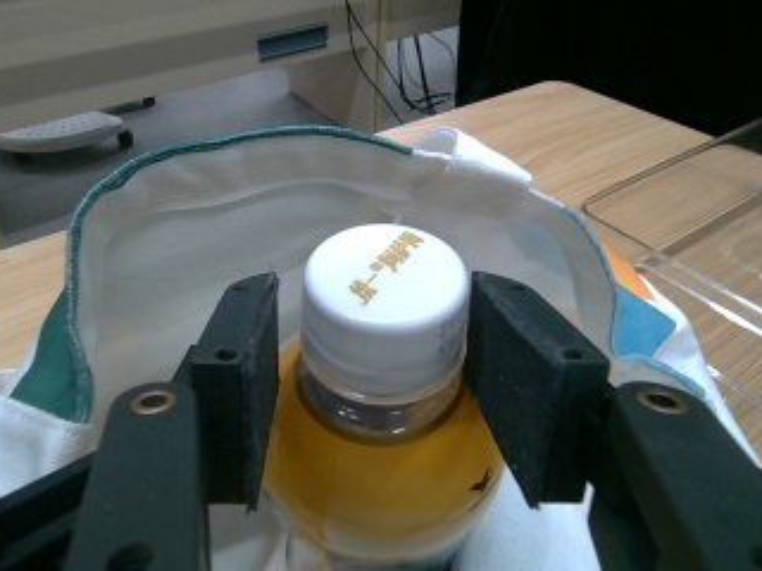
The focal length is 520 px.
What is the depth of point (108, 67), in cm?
122.6
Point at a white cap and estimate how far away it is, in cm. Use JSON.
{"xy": [386, 279], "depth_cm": 8.1}
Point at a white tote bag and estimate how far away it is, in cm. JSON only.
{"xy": [215, 210], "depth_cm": 15.6}
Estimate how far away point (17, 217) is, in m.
1.471
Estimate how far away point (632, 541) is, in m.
0.061
